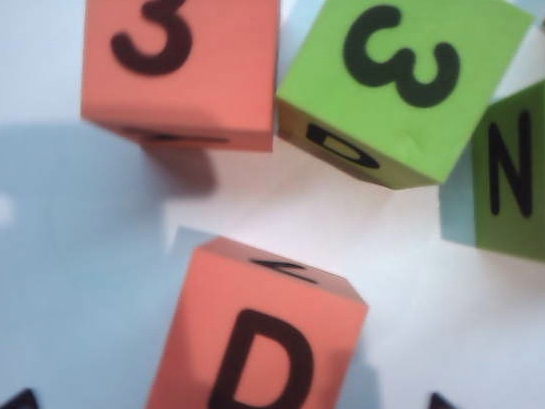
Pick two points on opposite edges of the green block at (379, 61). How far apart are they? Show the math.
Actual size ≈ 4.9 cm
Endpoints: (313, 25), (480, 116)
Size in pixels = √((480 - 313)² + (116 - 25)²) = 190 px
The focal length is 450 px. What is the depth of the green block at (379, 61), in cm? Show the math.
Depth = focal length · actual size / size in pixels = 450 · 4.9 / 190 = 11.6 cm
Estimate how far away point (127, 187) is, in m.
0.17
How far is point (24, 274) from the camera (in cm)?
17.4
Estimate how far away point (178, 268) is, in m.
0.17
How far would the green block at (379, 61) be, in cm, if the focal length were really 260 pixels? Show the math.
Depth = focal length · actual size / size in pixels = 260 · 4.9 / 190 = 6.7 cm
